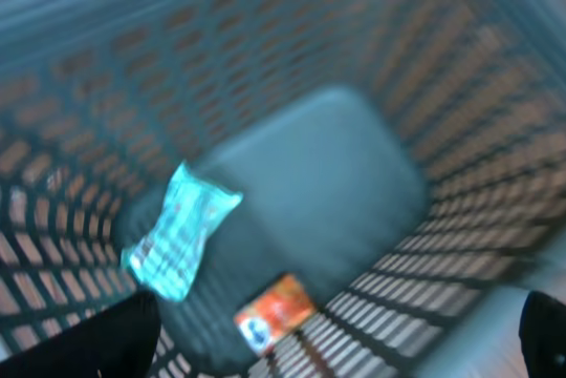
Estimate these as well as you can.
If I crop the image to keep only what lies left of the gripper, will the orange packet at (281, 310) still be in the crop?
yes
Which direction, right or left, in the camera's frame, would you tell someone to slide the orange packet at (281, 310) so it sits level with the gripper side to side?
right
